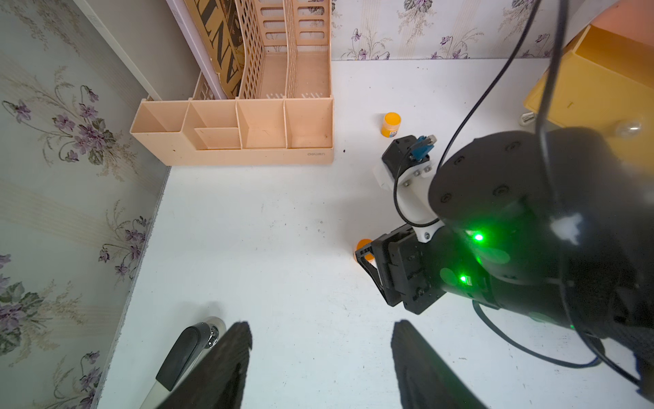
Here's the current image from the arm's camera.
**how far ahead of the gripper tips is the yellow drawer seen at (589,82) along its axis**
265 millimetres

**teleop check: sideways distance from claw to the yellow drawer seen at (589,82)?**
right: 344 millimetres

**I'm the arm. In my wrist camera, how far is the yellow drawer seen at (589,82) above or below where I'm pointing?**
up: 82 millimetres

